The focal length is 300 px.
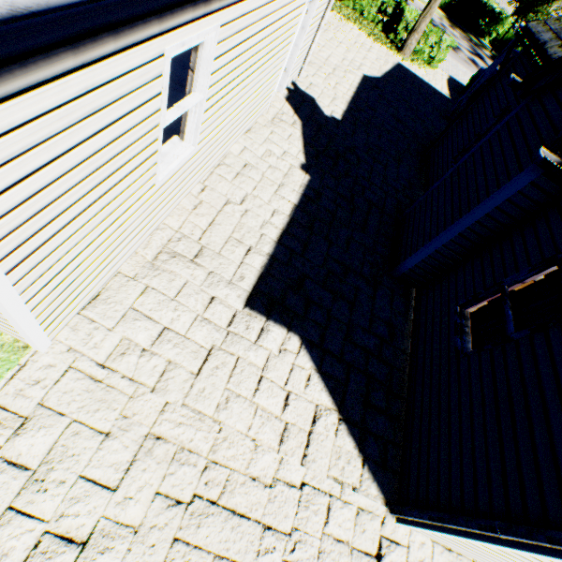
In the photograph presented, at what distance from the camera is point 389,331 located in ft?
18.0

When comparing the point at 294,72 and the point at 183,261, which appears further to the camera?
the point at 294,72

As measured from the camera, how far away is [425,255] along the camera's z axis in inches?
222

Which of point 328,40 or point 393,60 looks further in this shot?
point 393,60

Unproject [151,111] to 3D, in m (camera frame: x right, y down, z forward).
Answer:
(-1.23, -1.61, 2.86)

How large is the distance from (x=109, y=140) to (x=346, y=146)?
22.9 feet

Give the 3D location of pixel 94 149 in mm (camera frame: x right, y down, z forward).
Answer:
(-1486, -1046, 2387)

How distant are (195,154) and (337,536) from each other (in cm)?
542

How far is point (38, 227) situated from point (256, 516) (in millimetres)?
3582

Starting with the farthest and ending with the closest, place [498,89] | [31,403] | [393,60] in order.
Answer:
[393,60] > [498,89] > [31,403]

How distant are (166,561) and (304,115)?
9.09 metres

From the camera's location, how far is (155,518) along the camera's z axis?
2.99m

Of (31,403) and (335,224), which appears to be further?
(335,224)

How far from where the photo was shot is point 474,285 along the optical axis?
15.9 ft

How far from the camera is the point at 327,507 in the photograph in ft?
12.0

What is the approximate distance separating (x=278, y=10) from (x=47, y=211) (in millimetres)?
4684

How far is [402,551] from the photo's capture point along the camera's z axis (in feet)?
12.3

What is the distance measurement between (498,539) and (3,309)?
15.9 ft

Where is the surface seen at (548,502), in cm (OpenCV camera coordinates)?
(235, 195, 262)

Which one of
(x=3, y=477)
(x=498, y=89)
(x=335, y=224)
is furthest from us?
(x=498, y=89)

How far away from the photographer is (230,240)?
5.10 m

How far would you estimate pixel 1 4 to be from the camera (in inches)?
37.2

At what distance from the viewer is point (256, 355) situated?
168 inches
